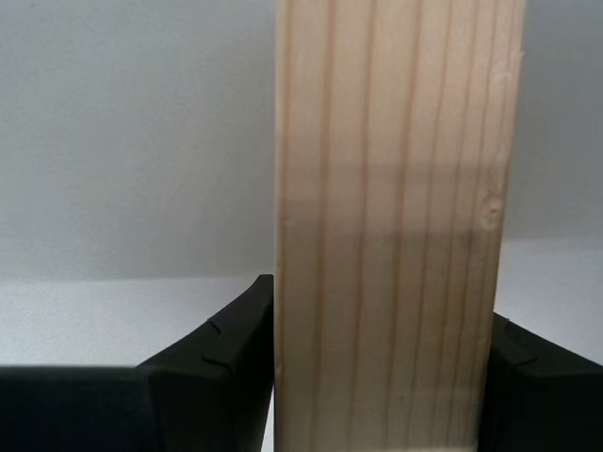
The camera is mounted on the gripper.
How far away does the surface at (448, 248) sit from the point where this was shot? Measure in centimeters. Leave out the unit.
6.5
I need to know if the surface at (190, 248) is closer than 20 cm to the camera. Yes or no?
yes
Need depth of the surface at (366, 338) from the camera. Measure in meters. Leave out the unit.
0.067
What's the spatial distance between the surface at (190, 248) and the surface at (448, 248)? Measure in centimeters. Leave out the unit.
8.9
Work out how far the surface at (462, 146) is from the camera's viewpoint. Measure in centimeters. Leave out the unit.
6.2
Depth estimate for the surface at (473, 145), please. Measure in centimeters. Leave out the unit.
6.3
